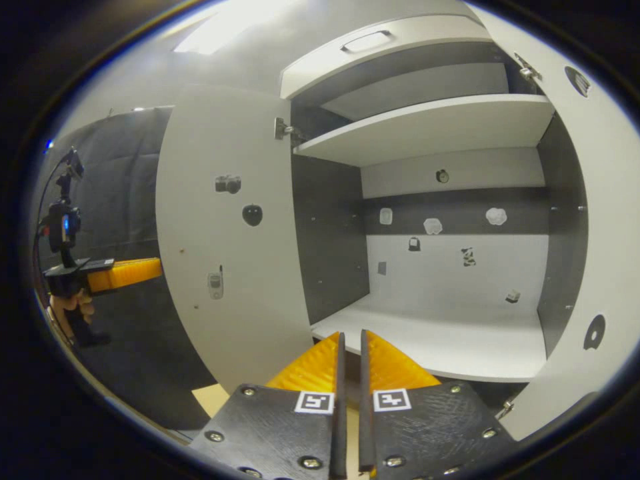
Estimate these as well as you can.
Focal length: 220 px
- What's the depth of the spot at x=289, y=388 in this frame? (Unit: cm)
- 7.6 centimeters
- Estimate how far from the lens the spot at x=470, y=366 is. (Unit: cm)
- 22.3 centimeters
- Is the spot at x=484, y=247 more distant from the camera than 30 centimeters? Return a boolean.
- True
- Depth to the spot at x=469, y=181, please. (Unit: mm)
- 395 millimeters
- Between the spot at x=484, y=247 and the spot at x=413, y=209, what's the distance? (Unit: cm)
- 21.8 centimeters
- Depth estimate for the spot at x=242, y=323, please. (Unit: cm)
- 35.8 centimeters
